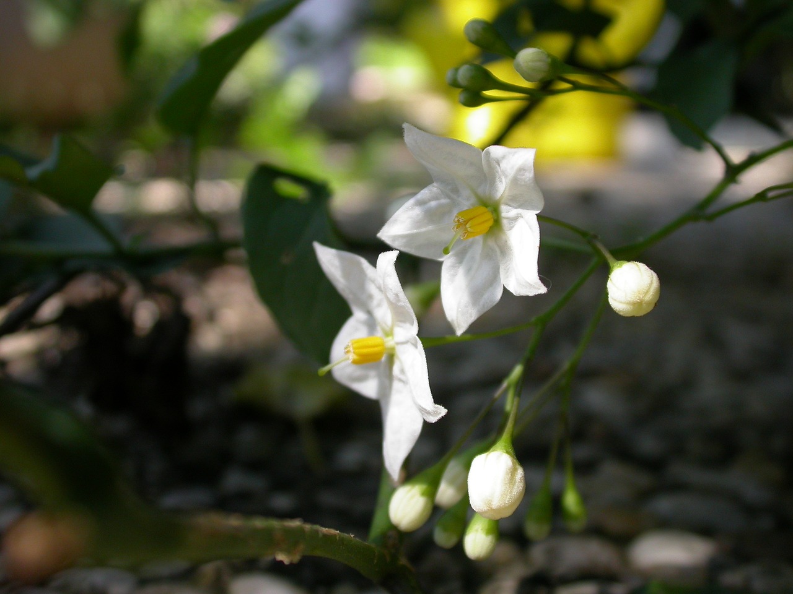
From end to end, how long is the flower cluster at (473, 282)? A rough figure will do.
0.05 meters

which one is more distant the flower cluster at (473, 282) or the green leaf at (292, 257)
The green leaf

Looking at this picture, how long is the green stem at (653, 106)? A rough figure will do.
0.02 meters

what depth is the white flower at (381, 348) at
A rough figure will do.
0.11 meters

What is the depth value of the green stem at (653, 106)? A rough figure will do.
0.12 meters

